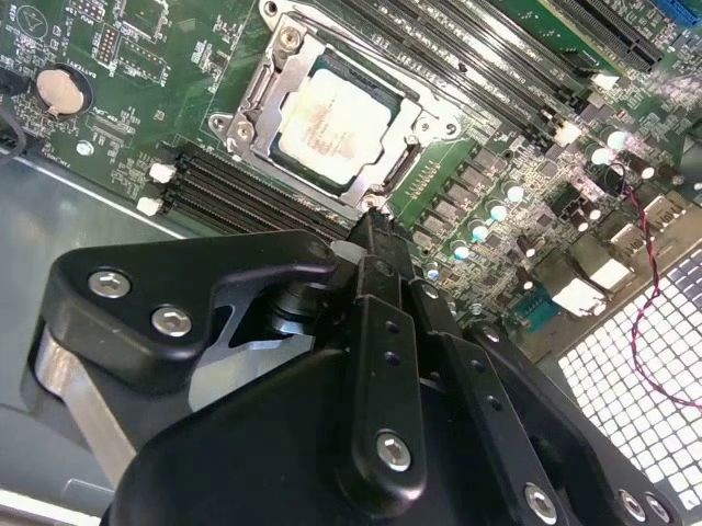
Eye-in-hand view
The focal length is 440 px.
depth excess of the surface at (679, 263) over the surface at (462, 505) - 13.2 cm.
greater camera distance (the surface at (625, 164), the surface at (691, 431)) - The surface at (625, 164).
distance between the surface at (462, 505) and the surface at (348, 207) - 17.4 cm.
estimated depth of the surface at (328, 183) - 21.7 cm.
